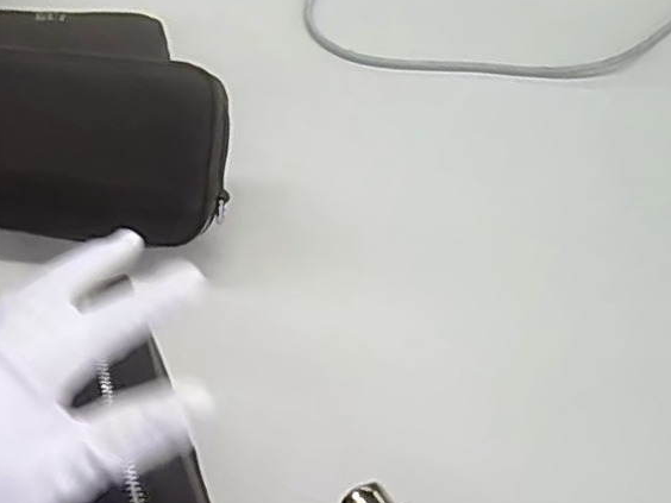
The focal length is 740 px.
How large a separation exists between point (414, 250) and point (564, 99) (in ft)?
0.679

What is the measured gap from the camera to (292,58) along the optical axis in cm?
67.6

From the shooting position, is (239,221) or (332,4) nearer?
(239,221)

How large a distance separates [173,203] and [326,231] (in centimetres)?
14.1

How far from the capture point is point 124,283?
1.013 feet

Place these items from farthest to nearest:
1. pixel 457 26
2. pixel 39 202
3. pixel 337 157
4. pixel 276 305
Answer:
pixel 457 26, pixel 337 157, pixel 276 305, pixel 39 202

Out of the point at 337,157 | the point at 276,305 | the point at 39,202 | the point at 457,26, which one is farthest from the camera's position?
the point at 457,26

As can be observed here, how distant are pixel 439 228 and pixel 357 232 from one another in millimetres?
64

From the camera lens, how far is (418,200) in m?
0.610

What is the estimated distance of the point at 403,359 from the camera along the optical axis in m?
0.562

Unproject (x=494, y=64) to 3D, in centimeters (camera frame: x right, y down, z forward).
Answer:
(13.8, -16.8, 70.2)

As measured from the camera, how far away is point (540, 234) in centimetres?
60.2

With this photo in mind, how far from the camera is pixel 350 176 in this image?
605 mm

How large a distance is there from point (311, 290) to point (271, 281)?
0.102 feet

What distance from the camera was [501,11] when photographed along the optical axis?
74.3 centimetres

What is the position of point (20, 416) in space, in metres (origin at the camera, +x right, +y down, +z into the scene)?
(-0.113, 0.060, 0.253)

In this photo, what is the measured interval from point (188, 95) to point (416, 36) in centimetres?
31.4

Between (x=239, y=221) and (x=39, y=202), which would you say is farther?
(x=239, y=221)

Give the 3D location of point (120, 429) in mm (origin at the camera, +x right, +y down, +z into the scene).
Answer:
(-79, 66, 264)

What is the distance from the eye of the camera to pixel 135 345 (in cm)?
29.4

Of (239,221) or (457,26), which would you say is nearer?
(239,221)

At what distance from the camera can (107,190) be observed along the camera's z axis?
47.0 cm

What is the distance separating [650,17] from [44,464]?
696 mm
